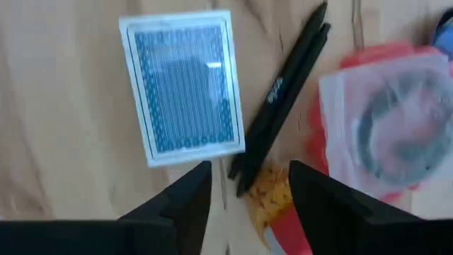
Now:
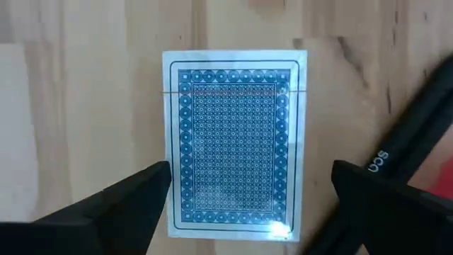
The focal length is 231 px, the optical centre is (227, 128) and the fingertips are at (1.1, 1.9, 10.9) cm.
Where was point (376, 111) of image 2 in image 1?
[274, 50]
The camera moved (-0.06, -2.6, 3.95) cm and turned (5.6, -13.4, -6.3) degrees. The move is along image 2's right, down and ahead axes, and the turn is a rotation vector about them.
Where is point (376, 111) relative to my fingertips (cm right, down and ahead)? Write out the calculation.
Same point in image 1: (274, 50)
Lens distortion: small
Without the rotation = (274, 50) rotated by (-5.6, 13.4, 6.3) degrees = (340, 78)
Parallax in x = 340 - 376 = -36 px
Pixels from centre = 340 - 227 = 113 px
Depth = (focal length * move right - pixels from centre * move ahead) / parallax = (231 * (-0.06) - 113 * 3.95) / (-36) = (-13.86 - 446.35) / (-36) = -460.21 / (-36) = 12.8 cm
Right of the camera ~ 8.4 cm
Down from the camera ~ -1.0 cm
From the fingertips = (right, down, depth) - fingertips = (8.4, -1.0, 12.8) - (1.1, 1.9, 10.9) = (7.3, -2.9, 1.9) cm
Would the fingertips close on that exact spot? no
